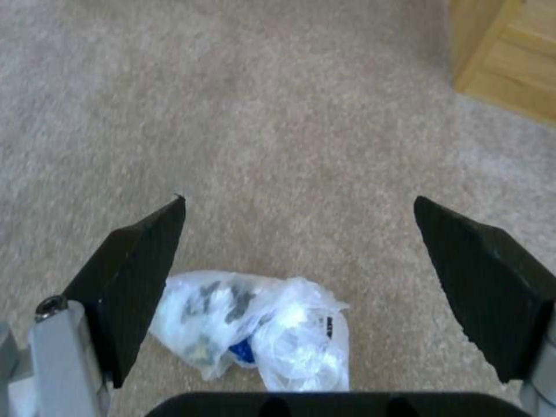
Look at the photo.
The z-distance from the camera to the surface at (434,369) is 28 cm.
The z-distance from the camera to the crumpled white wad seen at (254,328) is 21 cm.
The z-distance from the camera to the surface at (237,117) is 39 cm.
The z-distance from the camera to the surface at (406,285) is 32 cm.
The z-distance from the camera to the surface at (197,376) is 25 cm.
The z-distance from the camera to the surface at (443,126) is 43 cm.
